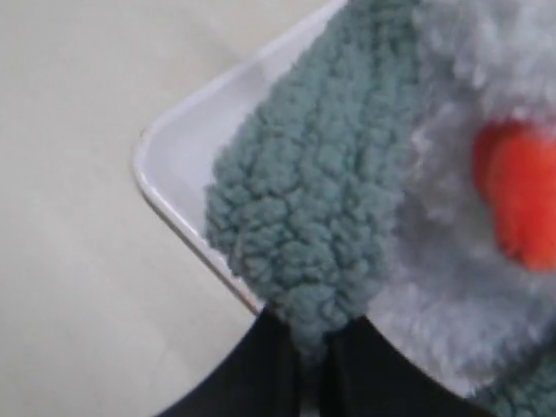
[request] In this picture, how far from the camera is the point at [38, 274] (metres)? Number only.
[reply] 0.235
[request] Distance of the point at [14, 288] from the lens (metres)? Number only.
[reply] 0.231
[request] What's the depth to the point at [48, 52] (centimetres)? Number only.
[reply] 28.5
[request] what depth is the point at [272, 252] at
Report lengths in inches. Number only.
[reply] 3.7
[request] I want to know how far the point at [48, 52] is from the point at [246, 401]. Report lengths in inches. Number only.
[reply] 10.7
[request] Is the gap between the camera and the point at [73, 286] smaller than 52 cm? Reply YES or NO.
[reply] YES
